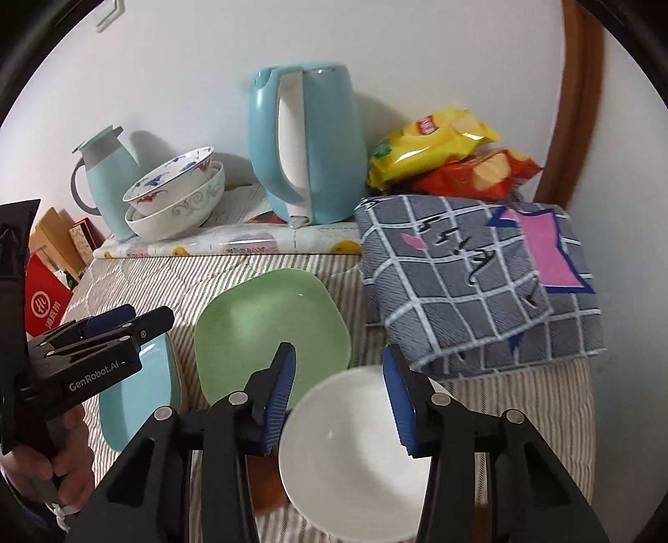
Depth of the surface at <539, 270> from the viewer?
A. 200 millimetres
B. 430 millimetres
A. 200 millimetres

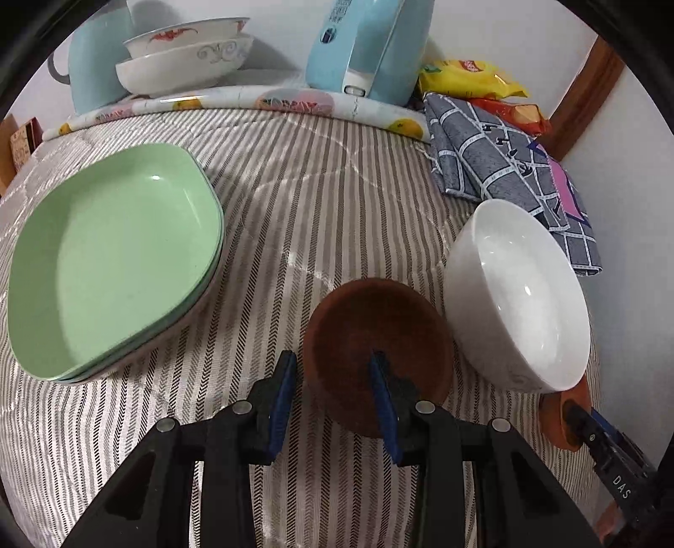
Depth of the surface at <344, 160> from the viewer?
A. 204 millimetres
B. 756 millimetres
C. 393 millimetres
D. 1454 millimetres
A. 204 millimetres

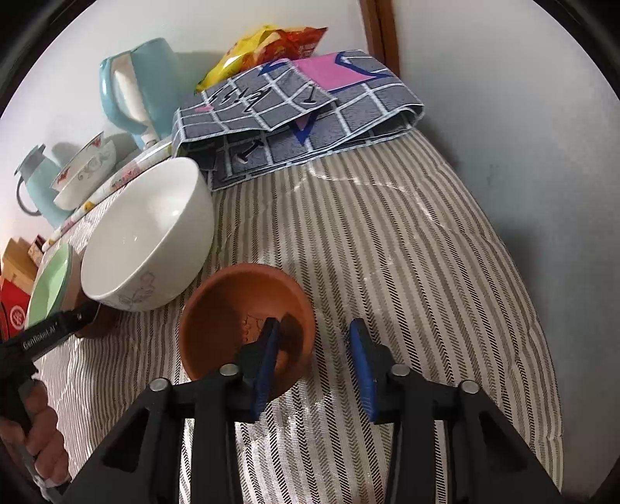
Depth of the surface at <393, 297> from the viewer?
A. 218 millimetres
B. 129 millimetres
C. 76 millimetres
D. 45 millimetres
B. 129 millimetres

